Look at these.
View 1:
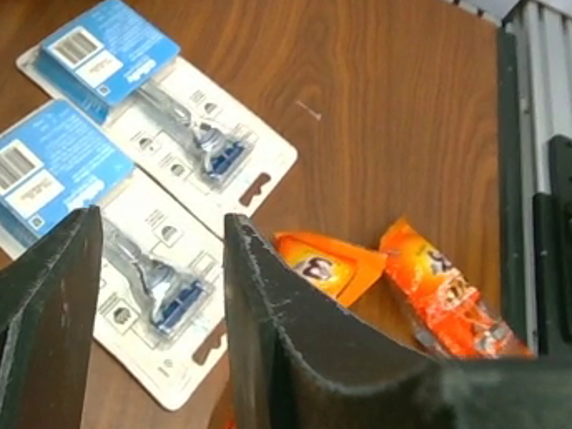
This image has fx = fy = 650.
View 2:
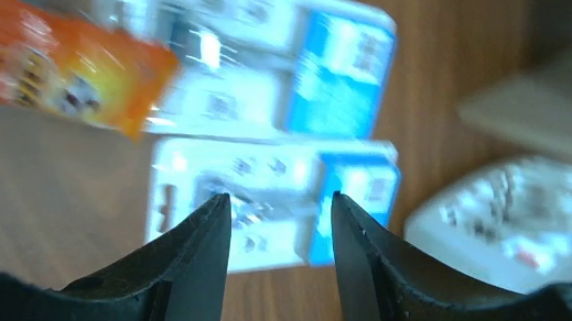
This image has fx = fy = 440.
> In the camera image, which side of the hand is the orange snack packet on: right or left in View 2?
Left.
